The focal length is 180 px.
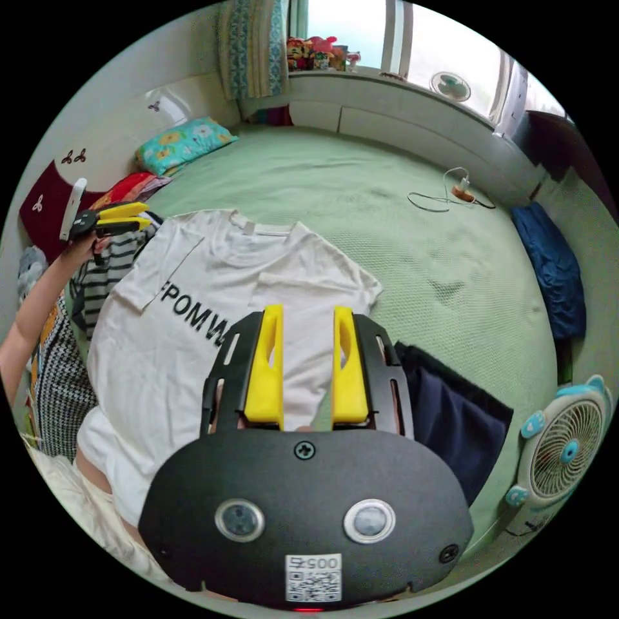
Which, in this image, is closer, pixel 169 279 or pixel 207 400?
pixel 207 400

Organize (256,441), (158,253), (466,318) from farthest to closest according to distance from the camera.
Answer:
(158,253)
(466,318)
(256,441)

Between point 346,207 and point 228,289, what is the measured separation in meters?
0.318

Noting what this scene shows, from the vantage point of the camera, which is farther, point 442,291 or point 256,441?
point 442,291

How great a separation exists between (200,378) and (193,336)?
0.214 feet

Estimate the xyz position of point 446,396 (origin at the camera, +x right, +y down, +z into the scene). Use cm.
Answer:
(13.0, 7.9, 13.4)

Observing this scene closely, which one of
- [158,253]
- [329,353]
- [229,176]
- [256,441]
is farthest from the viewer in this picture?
[229,176]

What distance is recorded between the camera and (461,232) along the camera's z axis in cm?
36.5

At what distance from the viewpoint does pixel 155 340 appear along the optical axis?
23.5 centimetres

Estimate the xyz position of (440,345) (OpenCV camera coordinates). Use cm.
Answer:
(19.7, 4.7, 23.2)

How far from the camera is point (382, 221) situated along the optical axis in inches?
13.96

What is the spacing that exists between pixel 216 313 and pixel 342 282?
199 mm

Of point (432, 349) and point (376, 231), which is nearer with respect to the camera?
point (432, 349)

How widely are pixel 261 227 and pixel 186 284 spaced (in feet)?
0.581

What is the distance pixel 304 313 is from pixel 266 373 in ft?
0.577

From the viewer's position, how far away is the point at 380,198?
1.327ft

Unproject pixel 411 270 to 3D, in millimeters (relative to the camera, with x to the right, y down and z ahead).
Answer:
(180, -80, 293)

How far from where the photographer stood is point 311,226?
331 mm

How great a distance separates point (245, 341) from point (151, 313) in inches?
12.26

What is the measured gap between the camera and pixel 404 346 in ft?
0.690

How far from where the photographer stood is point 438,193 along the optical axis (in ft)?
1.485

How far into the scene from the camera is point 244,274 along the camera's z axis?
0.915 feet

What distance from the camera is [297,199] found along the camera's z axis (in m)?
0.379
